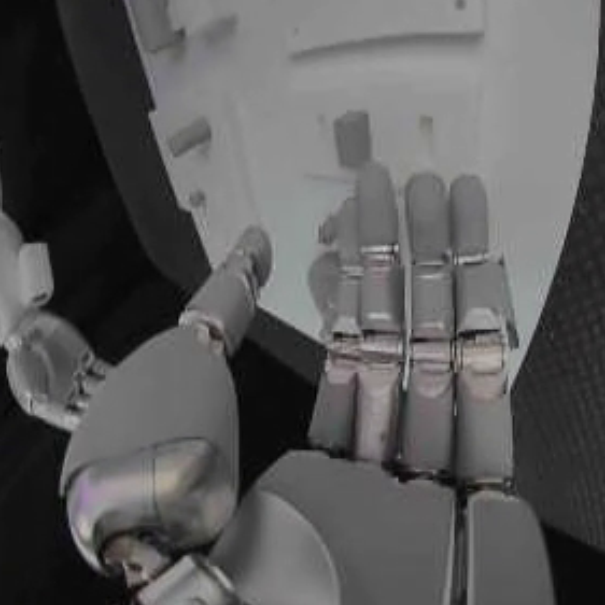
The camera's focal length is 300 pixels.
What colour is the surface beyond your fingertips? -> It is white or very pale grey.
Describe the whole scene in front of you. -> A large grey robotic hand with jointed fingers and a shiny metallic part at the base of its thumb reaches over a pale board or tray with a curved edge. Several small grey pieces are on the pale surface, and part of another robotic hand shows at the left. The surroundings are mostly dark.
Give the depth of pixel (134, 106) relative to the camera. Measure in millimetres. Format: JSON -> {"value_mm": 307}
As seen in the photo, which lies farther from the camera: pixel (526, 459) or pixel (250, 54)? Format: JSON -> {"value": "pixel (526, 459)"}
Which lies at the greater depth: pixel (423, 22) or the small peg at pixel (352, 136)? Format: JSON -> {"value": "small peg at pixel (352, 136)"}
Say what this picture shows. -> A robotic hand is held over a pale surface with small grey pieces on it, with part of a second robotic hand at the left.
